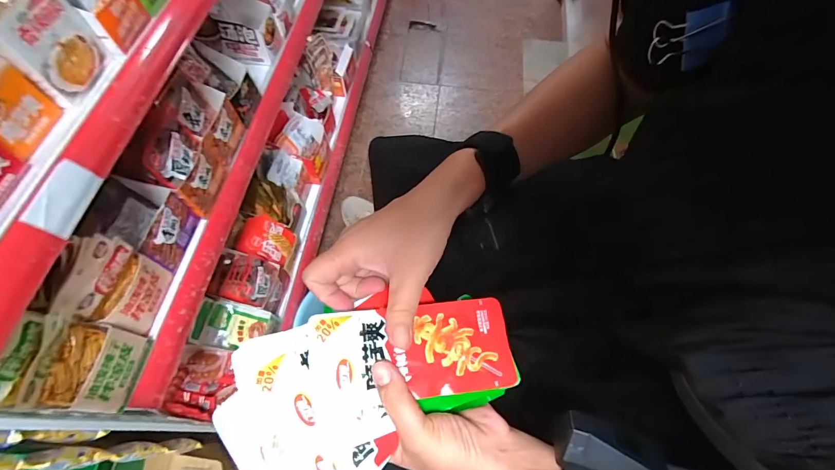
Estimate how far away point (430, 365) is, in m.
0.28
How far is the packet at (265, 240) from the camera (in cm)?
84.6
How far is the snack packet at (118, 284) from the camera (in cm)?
48.9
